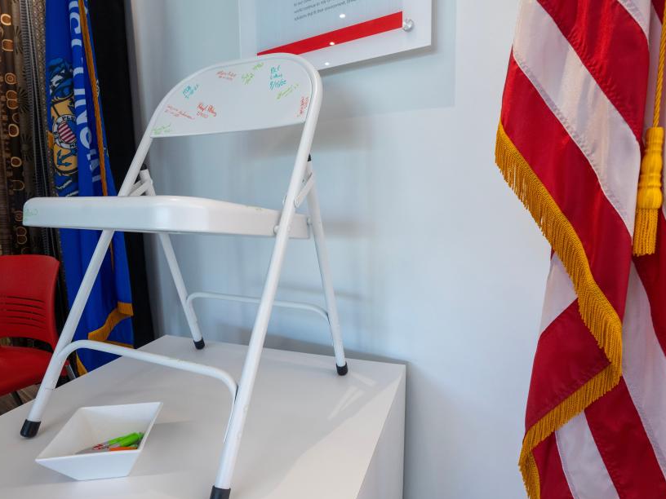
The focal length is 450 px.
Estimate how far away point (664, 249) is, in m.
0.624
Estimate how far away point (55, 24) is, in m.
1.143
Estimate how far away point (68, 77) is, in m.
1.167
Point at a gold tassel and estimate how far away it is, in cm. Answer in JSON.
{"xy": [650, 193], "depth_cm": 61.0}
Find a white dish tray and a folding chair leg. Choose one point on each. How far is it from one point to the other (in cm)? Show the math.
White dish tray: at (99, 433), depth ≈ 77.8 cm
Folding chair leg: at (250, 362), depth ≈ 67.5 cm
Gap in the image plane ≈ 32.1 cm
Depth gap = 77.8 - 67.5 = 10.3 cm
Distance = √(gap in the image plane² + depth gap²) = √(32.1² + 10.3²) = 33.7 cm
